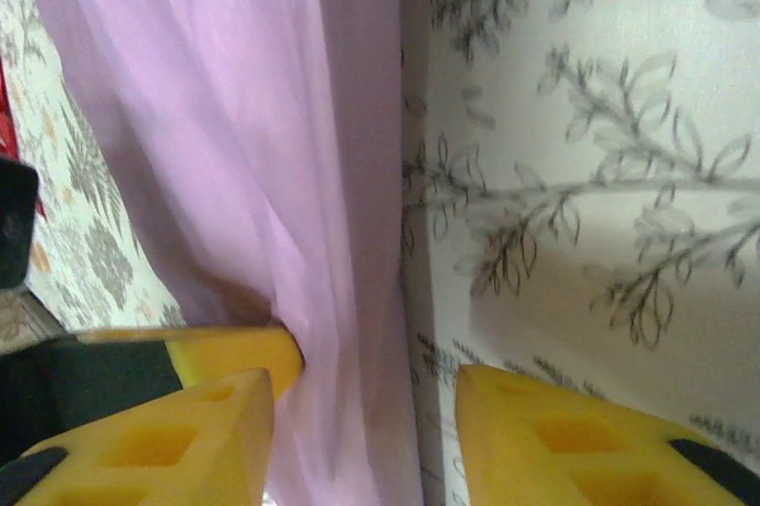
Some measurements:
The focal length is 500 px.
After spinning the image half a turn, is the pink paper at 223,30 on the right-hand side? -> Yes.
To centre the pink paper at 223,30, which direction would be counterproductive to pan, left or right? -> Right.
